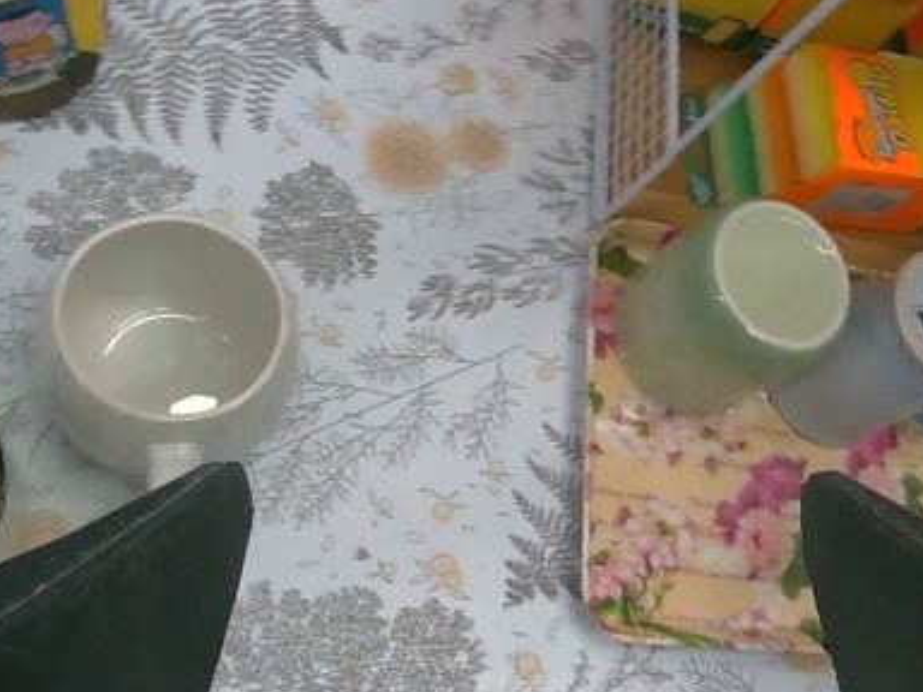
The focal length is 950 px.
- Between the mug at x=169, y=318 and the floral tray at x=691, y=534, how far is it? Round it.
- 27 cm
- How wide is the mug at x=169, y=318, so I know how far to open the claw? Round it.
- 9 cm
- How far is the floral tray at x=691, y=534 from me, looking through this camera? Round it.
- 47 cm
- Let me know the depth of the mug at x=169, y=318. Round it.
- 41 cm
